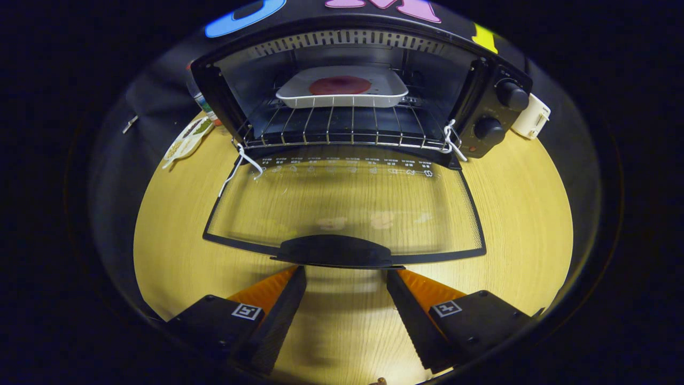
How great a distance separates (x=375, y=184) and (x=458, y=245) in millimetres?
123

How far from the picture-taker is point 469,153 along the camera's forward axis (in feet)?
0.606

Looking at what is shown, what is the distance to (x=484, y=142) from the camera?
0.508 feet

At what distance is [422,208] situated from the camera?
173 millimetres

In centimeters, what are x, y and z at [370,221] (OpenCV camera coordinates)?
(2.3, 3.0, 16.9)

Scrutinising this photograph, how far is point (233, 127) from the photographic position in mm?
151

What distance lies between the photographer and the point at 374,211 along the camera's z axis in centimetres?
17.5

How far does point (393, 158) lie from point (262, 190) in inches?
6.87

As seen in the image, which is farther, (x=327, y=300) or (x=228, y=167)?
(x=228, y=167)

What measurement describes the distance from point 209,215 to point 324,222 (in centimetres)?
17.0

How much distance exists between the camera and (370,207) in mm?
178

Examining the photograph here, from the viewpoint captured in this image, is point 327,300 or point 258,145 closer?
point 327,300

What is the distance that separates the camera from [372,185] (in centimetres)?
19.3

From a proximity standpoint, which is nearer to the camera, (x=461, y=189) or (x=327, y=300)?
(x=327, y=300)

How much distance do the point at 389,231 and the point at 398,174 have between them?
83mm

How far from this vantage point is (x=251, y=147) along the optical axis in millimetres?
185

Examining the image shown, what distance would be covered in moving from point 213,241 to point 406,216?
228mm

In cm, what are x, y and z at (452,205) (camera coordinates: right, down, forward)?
(12.2, 1.4, 17.3)

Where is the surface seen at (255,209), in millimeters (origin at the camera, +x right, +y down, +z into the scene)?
(-107, 19, 182)

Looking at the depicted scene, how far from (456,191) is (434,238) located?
78 millimetres

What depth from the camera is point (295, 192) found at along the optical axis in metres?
0.193
